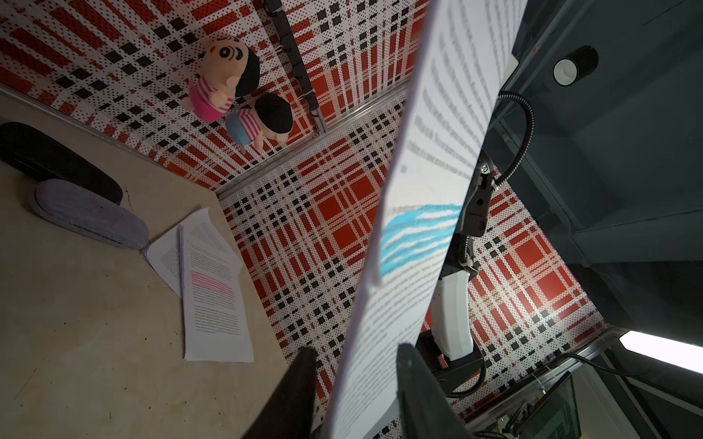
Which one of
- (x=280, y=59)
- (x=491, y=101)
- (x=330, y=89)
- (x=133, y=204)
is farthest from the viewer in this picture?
(x=330, y=89)

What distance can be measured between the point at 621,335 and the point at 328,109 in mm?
1092

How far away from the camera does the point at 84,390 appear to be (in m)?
0.314

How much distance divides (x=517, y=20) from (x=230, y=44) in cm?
55.1

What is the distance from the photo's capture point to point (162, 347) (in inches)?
17.02

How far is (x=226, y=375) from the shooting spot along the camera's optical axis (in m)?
0.532

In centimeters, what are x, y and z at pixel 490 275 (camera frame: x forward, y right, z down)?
(82.9, 46.3, 17.6)

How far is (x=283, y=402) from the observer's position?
6.6cm

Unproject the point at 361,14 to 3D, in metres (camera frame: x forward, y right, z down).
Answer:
(0.634, 0.026, -0.493)

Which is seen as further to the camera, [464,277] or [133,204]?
[133,204]

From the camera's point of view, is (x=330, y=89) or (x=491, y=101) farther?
(x=330, y=89)

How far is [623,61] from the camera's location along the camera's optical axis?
6.473 ft

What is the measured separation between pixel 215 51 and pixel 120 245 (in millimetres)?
379

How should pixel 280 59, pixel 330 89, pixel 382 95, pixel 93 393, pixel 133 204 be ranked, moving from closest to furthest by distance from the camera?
pixel 93 393 < pixel 133 204 < pixel 280 59 < pixel 330 89 < pixel 382 95

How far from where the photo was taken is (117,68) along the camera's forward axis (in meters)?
0.499

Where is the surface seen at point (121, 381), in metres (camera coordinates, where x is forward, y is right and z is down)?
(0.353, -0.319, 0.210)

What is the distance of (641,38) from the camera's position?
5.952 ft

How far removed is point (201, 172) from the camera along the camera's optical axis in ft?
2.788

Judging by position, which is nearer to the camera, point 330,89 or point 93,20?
point 93,20

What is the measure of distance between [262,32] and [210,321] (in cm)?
61.9

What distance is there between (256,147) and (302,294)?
488 millimetres

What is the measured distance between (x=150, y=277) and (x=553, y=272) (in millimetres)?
1090

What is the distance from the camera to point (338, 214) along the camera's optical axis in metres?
0.927
